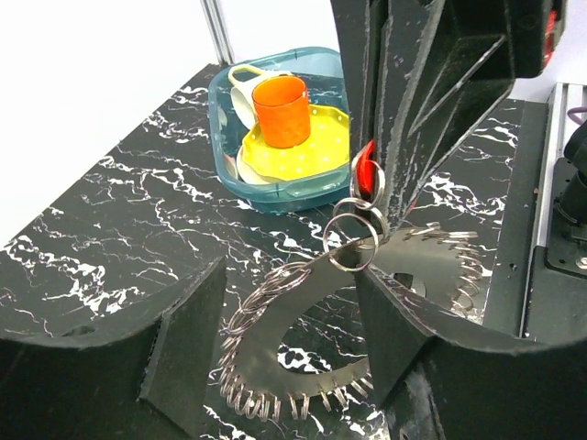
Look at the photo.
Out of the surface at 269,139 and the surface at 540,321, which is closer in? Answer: The surface at 540,321.
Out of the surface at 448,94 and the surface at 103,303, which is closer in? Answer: The surface at 448,94.
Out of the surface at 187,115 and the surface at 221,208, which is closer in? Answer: The surface at 221,208.
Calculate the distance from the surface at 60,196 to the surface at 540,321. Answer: 75.3 centimeters.
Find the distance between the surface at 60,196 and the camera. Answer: 64.1 centimeters.
